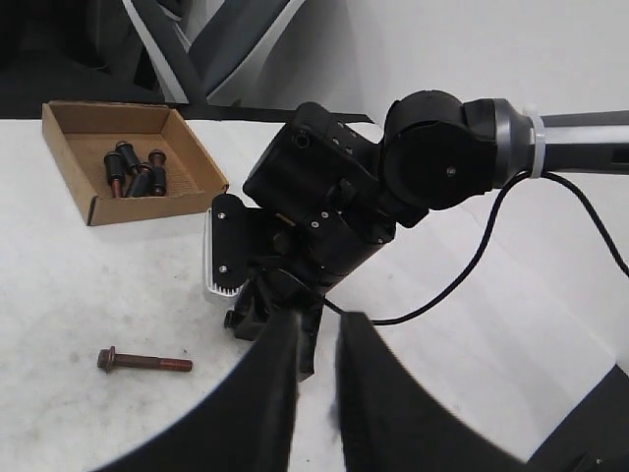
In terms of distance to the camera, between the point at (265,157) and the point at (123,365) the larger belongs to the point at (123,365).
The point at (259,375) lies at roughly 3.3 inches from the camera.
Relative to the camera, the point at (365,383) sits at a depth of 3.3 inches.
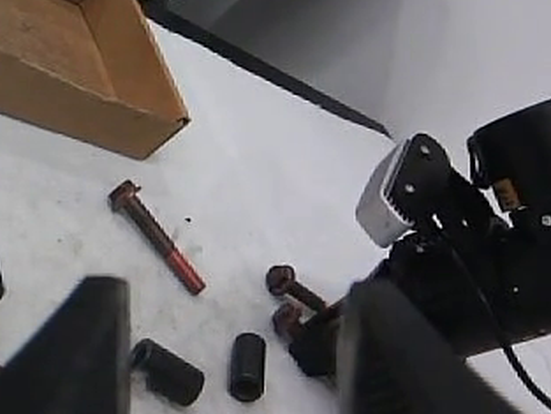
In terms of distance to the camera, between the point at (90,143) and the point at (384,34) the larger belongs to the point at (384,34).
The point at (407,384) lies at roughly 3.6 inches from the camera.
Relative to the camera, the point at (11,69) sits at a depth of 17.0 inches.
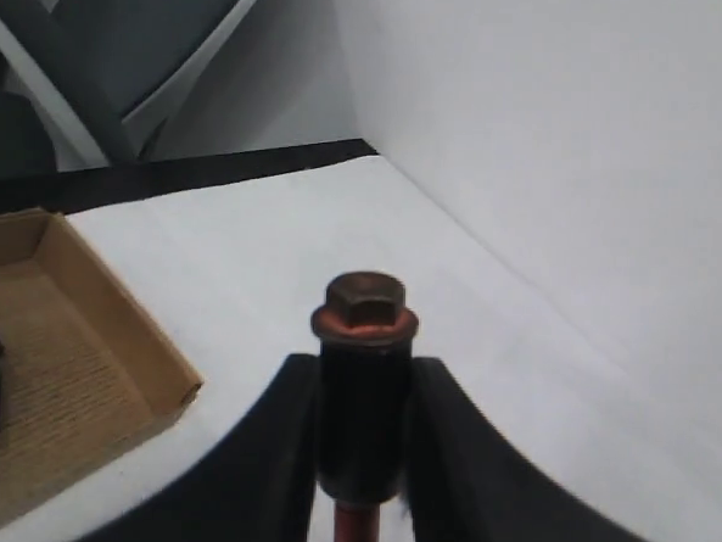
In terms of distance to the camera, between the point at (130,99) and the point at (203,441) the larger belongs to the point at (130,99).
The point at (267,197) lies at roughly 23.8 inches from the camera.
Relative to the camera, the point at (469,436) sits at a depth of 3.5 inches.
